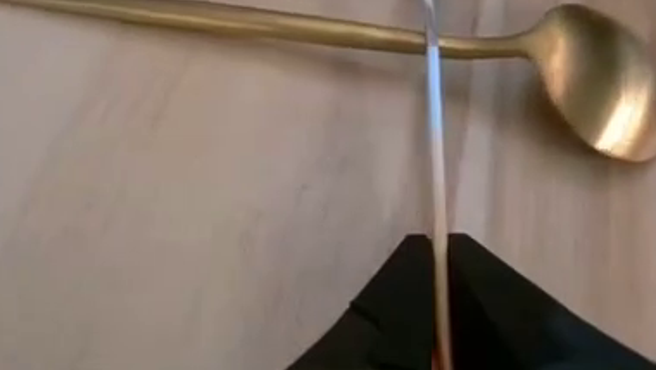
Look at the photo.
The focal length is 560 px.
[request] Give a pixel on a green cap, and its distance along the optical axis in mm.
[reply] This photo doesn't show any green cap.
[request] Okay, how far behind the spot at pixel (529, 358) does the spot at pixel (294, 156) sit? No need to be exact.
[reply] 54mm
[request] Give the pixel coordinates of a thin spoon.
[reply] (432, 59)
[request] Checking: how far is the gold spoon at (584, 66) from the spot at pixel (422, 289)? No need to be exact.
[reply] 66mm
